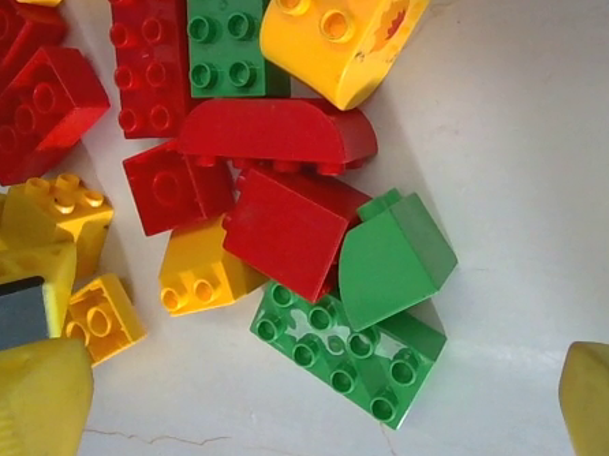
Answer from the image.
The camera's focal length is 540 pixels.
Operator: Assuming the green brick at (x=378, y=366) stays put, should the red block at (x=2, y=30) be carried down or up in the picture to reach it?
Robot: down
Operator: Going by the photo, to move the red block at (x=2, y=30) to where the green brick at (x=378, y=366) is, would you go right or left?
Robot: right
